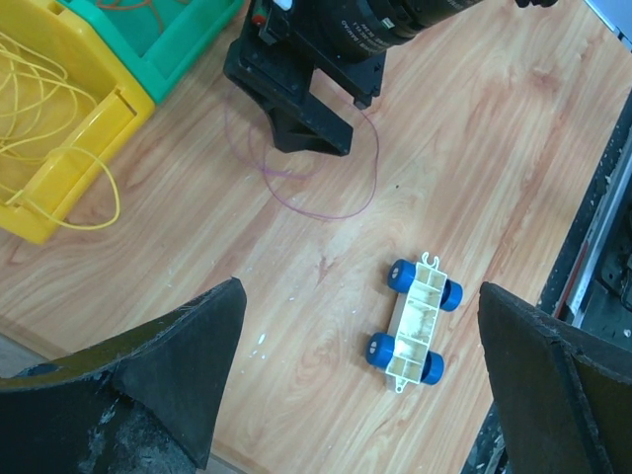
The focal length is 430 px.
From the viewpoint of this photo, the spot at pixel <464, 208> is 41 cm away.
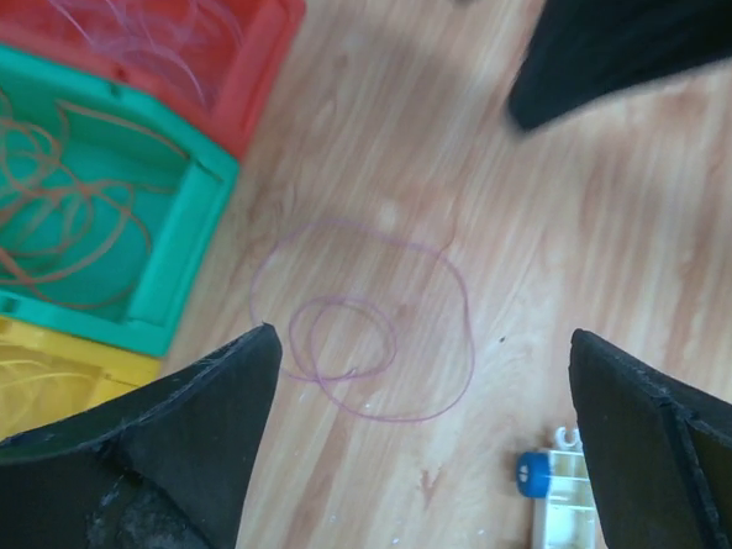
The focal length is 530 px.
From the viewpoint of this photo, the spot at pixel <411, 168> is 37 cm away.
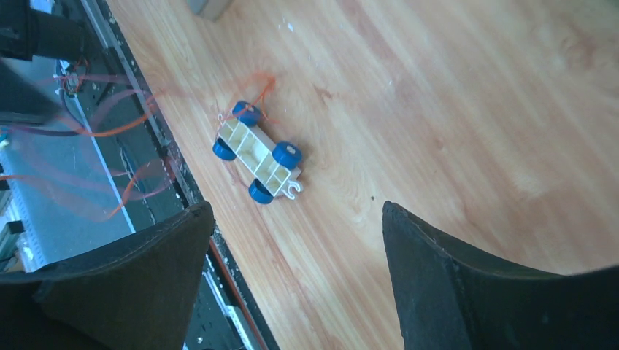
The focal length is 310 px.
From the viewpoint of this photo, the spot at pixel <166, 259> is 10 cm away.
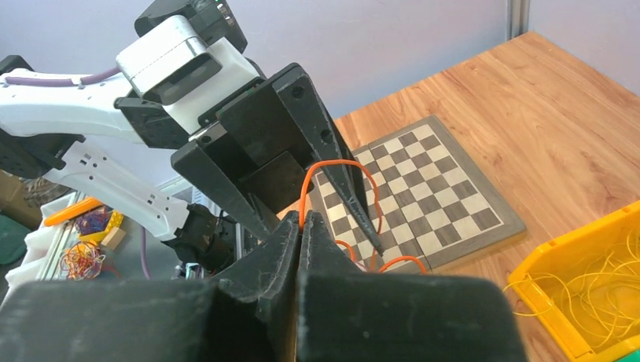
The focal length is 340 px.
From the viewpoint of this photo, the spot at pixel <18, 117> is 35 cm away.
